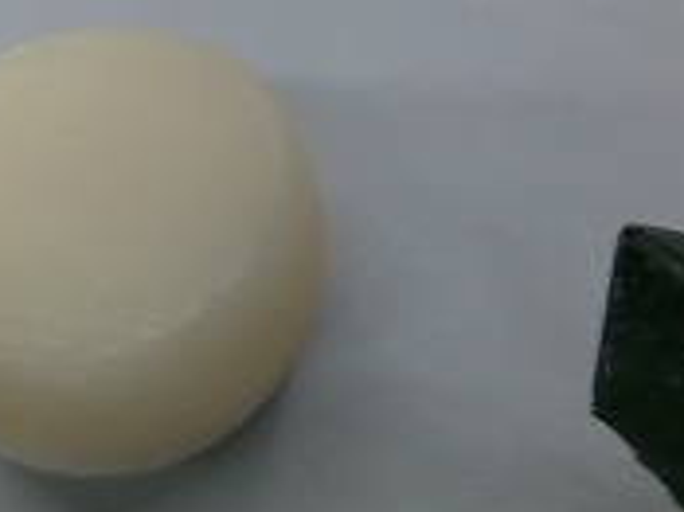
Prompt: What's the z-distance of the point at (146, 170) from the camera?
Response: 11.5cm

Prompt: Quick one: depth of the point at (314, 154)?
Response: 16.2cm

Prompt: The point at (392, 408) is how far from the camera?
Response: 13.7cm

Prompt: ok so the point at (474, 29) and the point at (201, 322), which one is further away from the camera in this shot
Response: The point at (474, 29)

Prompt: How much distance lies between the point at (314, 154) and the point at (91, 154), point to point?
Response: 5.5cm

